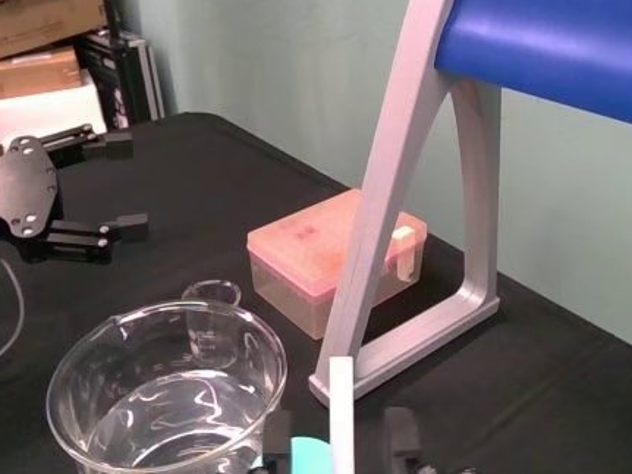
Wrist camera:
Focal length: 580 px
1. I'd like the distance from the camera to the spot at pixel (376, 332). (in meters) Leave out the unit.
0.425
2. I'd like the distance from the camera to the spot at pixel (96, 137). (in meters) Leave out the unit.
0.394
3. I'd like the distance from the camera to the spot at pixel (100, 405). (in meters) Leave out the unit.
0.253
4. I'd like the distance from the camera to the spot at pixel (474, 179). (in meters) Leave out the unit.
0.367
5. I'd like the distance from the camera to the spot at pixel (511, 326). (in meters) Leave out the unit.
0.426
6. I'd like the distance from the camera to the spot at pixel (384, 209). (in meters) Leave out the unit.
0.304
